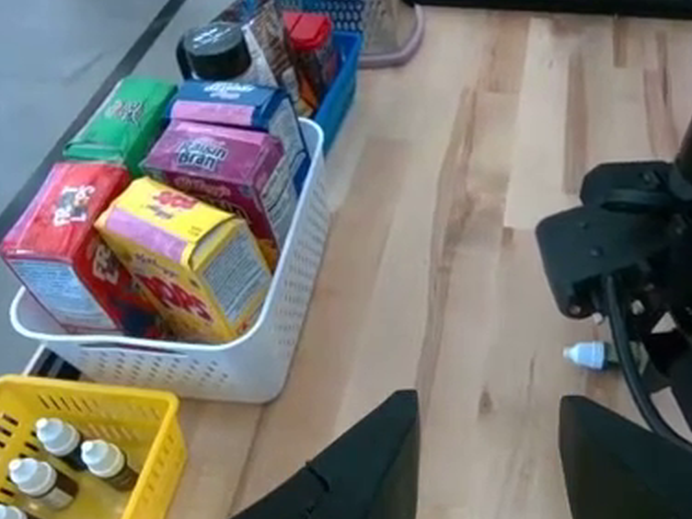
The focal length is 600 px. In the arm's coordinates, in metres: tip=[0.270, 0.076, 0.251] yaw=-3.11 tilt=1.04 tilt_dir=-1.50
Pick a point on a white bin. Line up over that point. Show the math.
White bin: pixel (229, 372)
Spot straight below the gripper: below the image
Gap right in the image ≈ -0.141 m
Gap up in the image ≈ 0.136 m
Image right, in the arm's axes = (cos(yaw), sin(yaw)) = (cos(-3.11), sin(-3.11)) = (-1.000, -0.032)
Image up, in the arm's axes = (-sin(yaw), cos(yaw)) = (0.032, -1.000)
Move = gap right × image right + gap up × image up = -0.141 × (-1.000, -0.032) + 0.136 × (0.032, -1.000) = (0.145, -0.131) m
New position = tip + move = (0.270, 0.076) + (0.145, -0.131) = (0.415, -0.055) m
Length of the move = √(0.145² + (-0.131)²) = 0.195 m
Lined up already (within 0.02 m)? 0.195 ≥ 0.02, so no
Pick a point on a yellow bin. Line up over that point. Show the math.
Yellow bin: pixel (118, 415)
Spot straight below the gripper: below the image
Gap right in the image ≈ -0.207 m
Gap up in the image ≈ 0.119 m
Image right, in the arm's axes = (cos(yaw), sin(yaw)) = (cos(-3.11), sin(-3.11)) = (-1.000, -0.032)
Image up, in the arm's axes = (-sin(yaw), cos(yaw)) = (0.032, -1.000)
Move = gap right × image right + gap up × image up = -0.207 × (-1.000, -0.032) + 0.119 × (0.032, -1.000) = (0.211, -0.112) m
New position = tip + move = (0.270, 0.076) + (0.211, -0.112) = (0.481, -0.036) m
Length of the move = √(0.211² + (-0.112)²) = 0.239 m
Lined up already (within 0.02 m)? 0.239 ≥ 0.02, so no
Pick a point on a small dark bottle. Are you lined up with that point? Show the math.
Small dark bottle: pixel (45, 483)
Spot straight below the gripper: below the image
Gap right in the image ≈ -0.241 m
Gap up in the image ≈ 0.081 m
Image right, in the arm's axes = (cos(yaw), sin(yaw)) = (cos(-3.11), sin(-3.11)) = (-1.000, -0.032)
Image up, in the arm's axes = (-sin(yaw), cos(yaw)) = (0.032, -1.000)
Move = gap right × image right + gap up × image up = -0.241 × (-1.000, -0.032) + 0.081 × (0.032, -1.000) = (0.244, -0.073) m
New position = tip + move = (0.270, 0.076) + (0.244, -0.073) = (0.514, 0.003) m
Length of the move = √(0.244² + (-0.073)²) = 0.255 m
Lined up (within 0.02 m)? 0.255 ≥ 0.02, so no
